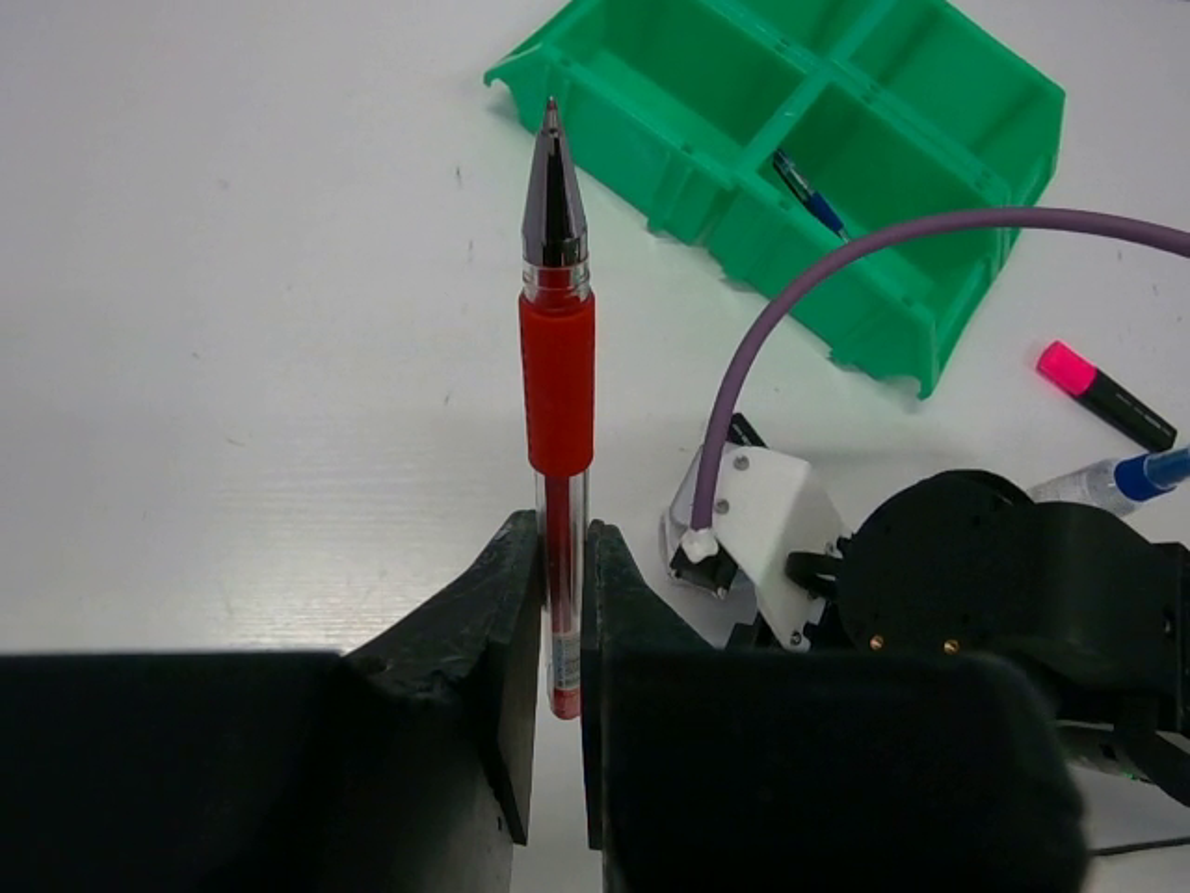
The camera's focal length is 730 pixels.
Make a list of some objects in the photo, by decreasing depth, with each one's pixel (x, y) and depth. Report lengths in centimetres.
- pink highlighter: [1058, 363]; 50.0 cm
- blue pen: [798, 185]; 47.0 cm
- green plastic tray: [895, 110]; 45.2 cm

